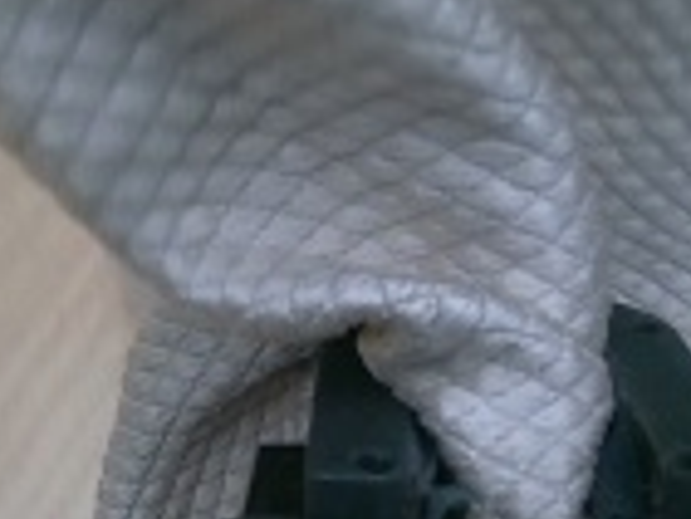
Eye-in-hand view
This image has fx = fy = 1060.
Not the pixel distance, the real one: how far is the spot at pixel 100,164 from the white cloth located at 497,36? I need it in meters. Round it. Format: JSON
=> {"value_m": 0.03}
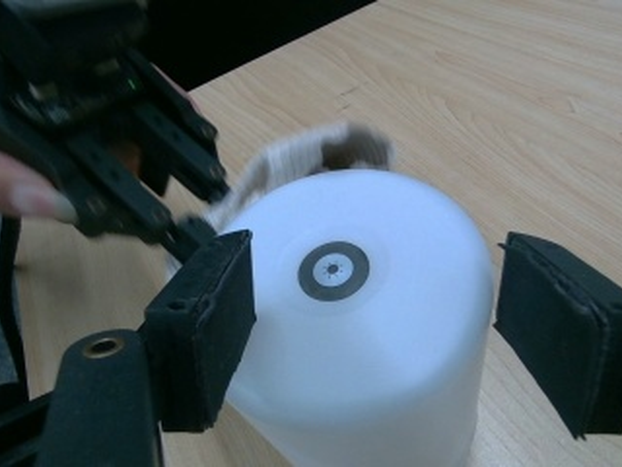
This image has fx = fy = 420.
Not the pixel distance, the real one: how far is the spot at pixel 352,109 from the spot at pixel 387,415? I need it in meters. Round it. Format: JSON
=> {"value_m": 0.33}
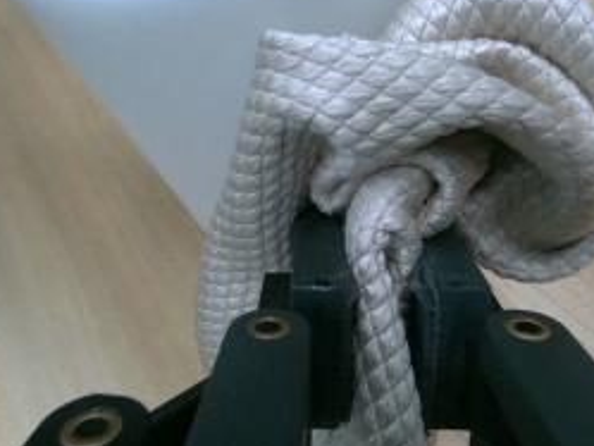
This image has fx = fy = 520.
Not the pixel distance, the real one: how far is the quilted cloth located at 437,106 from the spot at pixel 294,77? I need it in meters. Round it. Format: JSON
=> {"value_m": 0.02}
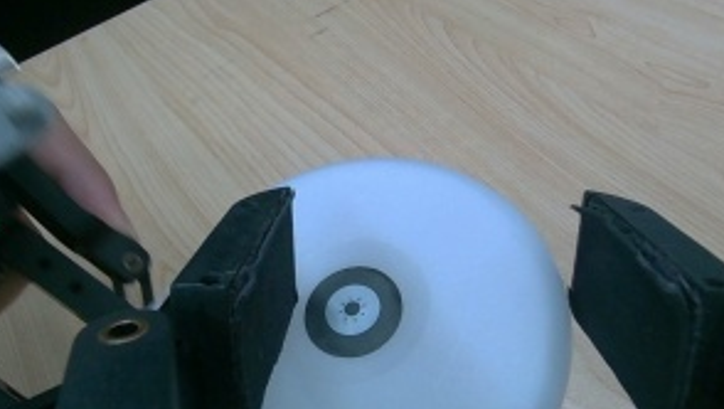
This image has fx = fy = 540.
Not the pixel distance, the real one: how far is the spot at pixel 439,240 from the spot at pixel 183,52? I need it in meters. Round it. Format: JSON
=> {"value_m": 0.36}
